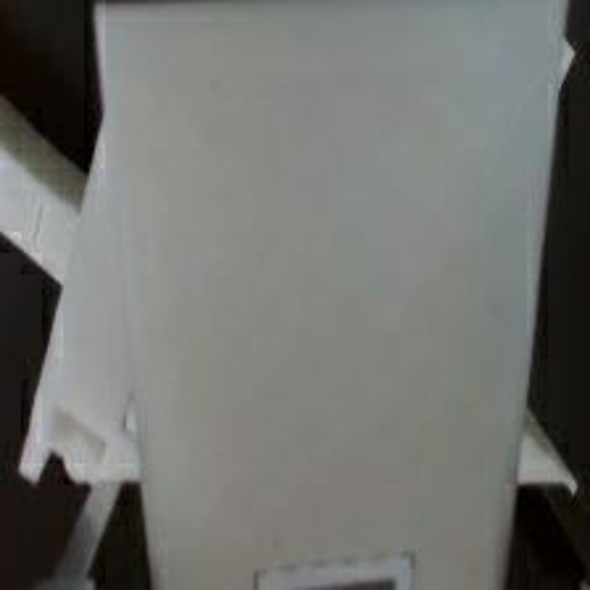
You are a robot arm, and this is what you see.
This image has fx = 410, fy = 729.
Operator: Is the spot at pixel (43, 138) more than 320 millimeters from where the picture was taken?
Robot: No.
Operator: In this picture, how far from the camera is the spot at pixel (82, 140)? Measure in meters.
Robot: Its depth is about 0.206 meters.
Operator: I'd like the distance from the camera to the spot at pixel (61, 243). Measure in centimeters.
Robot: 18.9 centimeters or so.
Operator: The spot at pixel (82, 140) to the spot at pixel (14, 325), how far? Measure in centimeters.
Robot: Looks like 6.9 centimeters.
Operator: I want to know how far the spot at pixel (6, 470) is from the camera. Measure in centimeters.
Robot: The spot at pixel (6, 470) sits about 23.5 centimeters away.
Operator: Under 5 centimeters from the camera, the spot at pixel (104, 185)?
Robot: No.
